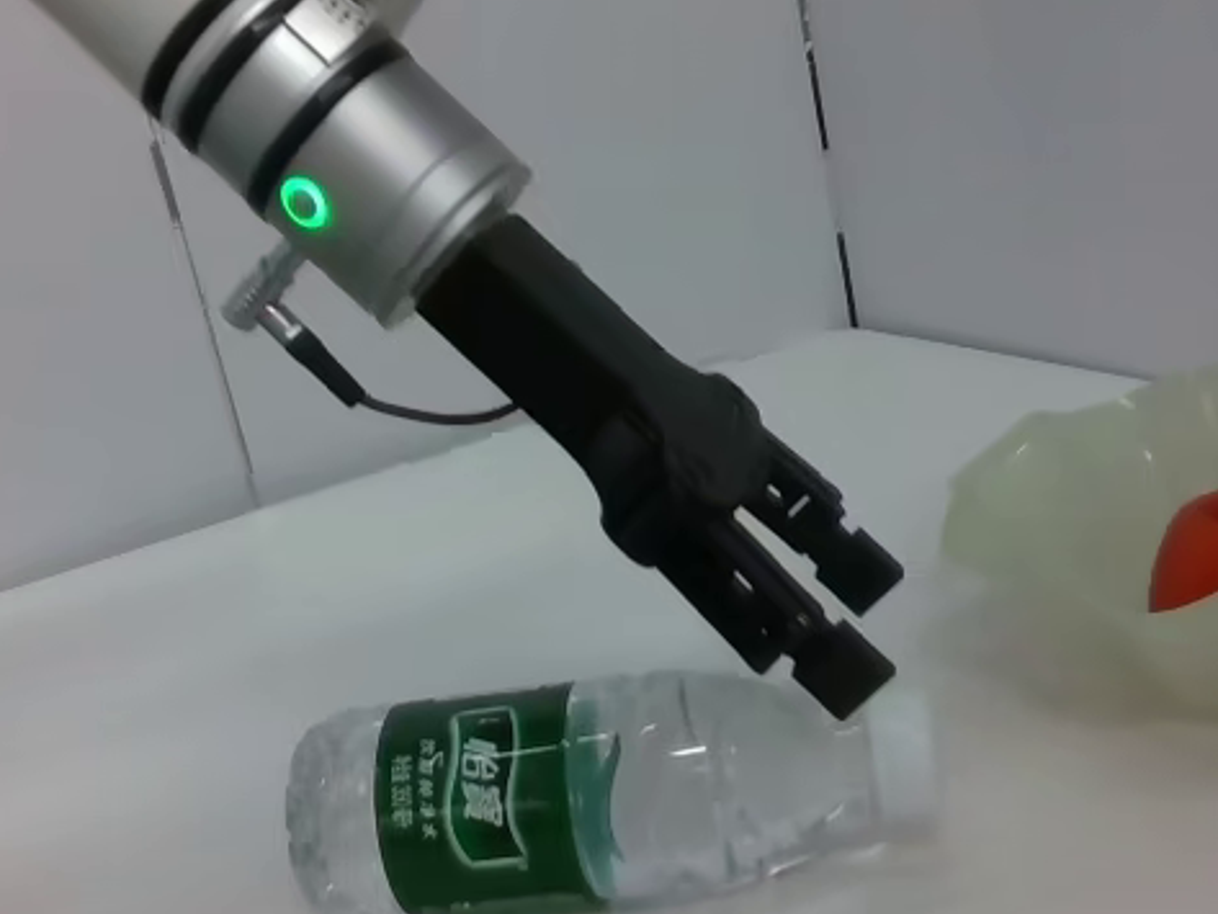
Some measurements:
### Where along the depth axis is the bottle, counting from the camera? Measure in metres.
0.409 metres

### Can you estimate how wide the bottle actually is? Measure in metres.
0.058 metres

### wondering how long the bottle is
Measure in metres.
0.172 metres

